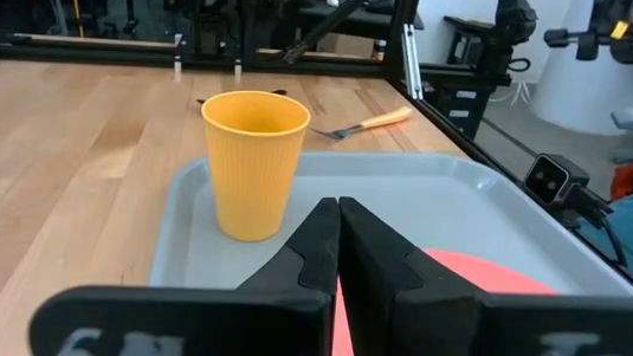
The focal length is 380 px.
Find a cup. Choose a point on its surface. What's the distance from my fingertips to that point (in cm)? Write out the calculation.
Where the fingertips would meet: pixel (336, 213), depth: about 11.0 cm
Cup: pixel (256, 161), depth: about 27.4 cm
Forward = object depth - fingertip depth = 27.4 - 11.0 = 16.4 cm
Right of the fingertips: about -4.2 cm
Down from the fingertips: about -0.9 cm
Distance = sqrt(forward^2 + right^2 + down^2) = sqrt(16.4^2 + (-4.2)^2 + (-0.9)^2) = 17.0 cm
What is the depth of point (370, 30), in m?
1.045
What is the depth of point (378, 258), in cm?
6.9
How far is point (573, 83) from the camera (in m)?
2.865
